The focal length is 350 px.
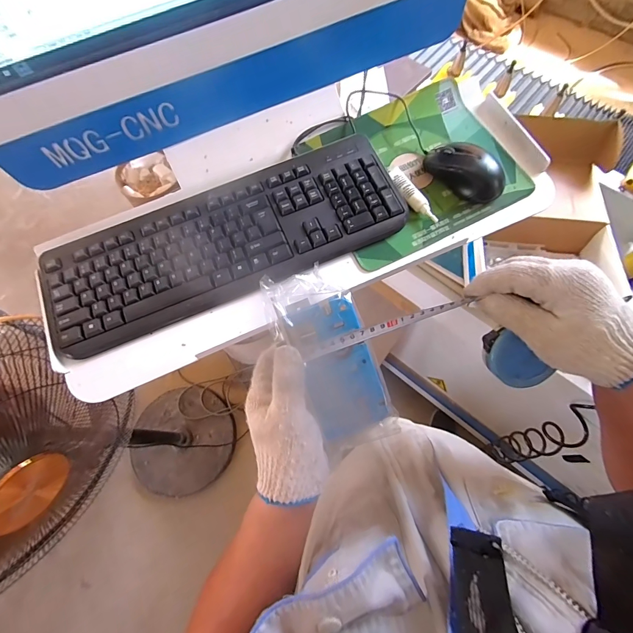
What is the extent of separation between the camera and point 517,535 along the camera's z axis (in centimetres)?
25.5

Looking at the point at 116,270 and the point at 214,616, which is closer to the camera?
the point at 214,616

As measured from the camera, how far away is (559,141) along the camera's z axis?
778 mm

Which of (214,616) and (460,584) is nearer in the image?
(460,584)

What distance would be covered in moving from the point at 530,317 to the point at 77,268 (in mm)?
499

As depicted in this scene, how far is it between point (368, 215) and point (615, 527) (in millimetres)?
353

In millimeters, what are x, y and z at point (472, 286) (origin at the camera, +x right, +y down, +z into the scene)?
(146, -28, 323)

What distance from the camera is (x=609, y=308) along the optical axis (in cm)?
26.6

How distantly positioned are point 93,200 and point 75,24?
216.1cm

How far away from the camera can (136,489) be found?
4.675 ft

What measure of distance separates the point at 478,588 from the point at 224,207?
43.8cm

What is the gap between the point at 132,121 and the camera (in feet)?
1.351

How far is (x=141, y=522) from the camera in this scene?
142.3 centimetres

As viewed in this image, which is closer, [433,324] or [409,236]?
[409,236]

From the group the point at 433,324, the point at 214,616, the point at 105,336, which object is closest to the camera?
the point at 214,616

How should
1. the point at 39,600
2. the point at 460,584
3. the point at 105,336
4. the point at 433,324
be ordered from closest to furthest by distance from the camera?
the point at 460,584, the point at 105,336, the point at 433,324, the point at 39,600

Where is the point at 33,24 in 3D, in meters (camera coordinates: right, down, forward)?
(-0.254, -0.262, 0.311)

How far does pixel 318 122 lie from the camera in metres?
0.479

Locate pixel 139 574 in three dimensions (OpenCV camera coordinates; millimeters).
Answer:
(-718, 1047, 1402)

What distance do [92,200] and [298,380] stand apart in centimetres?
237.1

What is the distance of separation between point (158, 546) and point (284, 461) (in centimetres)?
153.0

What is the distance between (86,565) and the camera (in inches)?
53.96

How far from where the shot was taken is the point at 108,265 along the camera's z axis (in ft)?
1.394
